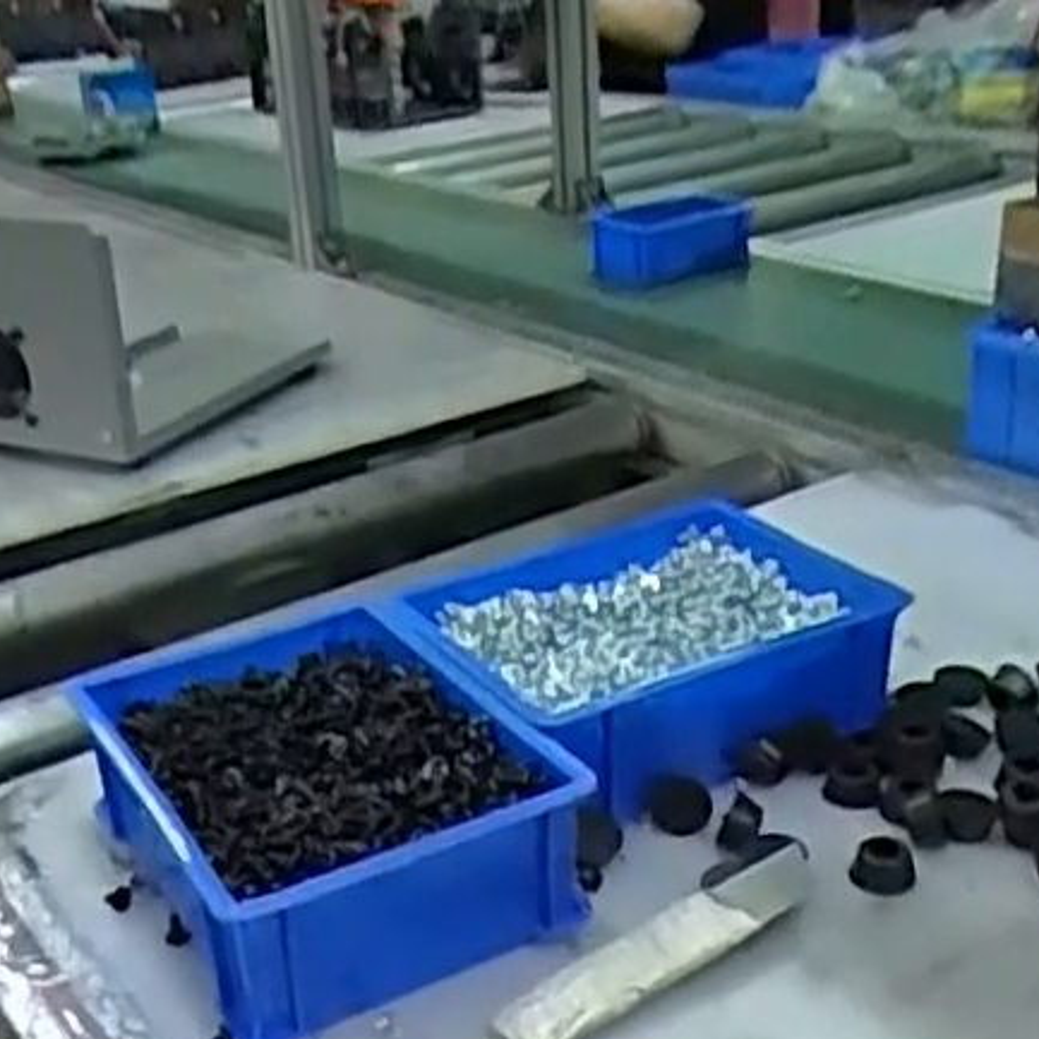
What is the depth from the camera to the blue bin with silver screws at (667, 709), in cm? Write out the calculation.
Edge pixels: (401, 609), (910, 599)
True span parallel to the image plane ≈ 23.3 cm
Apparent span = √((910 - 401)² + (609 - 599)²) = 509 px
Focal length ≈ 1520 px
Depth = focal length × true span / apparent span = 1520 × 23.3 / 509 = 69.6 cm
